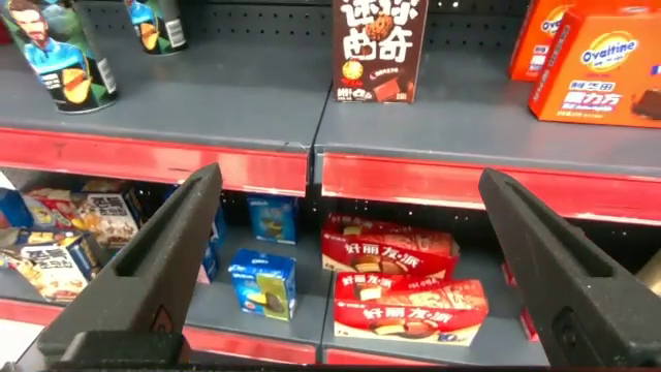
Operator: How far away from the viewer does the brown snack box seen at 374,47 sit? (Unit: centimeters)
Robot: Around 32.6 cm
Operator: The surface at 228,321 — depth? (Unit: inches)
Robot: Around 23.2 in
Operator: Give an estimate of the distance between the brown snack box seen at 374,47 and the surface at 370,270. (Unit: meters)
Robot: Around 0.425 m
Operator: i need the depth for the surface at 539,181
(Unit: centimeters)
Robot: Around 28.2 cm
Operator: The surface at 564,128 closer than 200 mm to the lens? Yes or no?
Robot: No
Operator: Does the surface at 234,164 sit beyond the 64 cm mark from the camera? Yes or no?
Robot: No
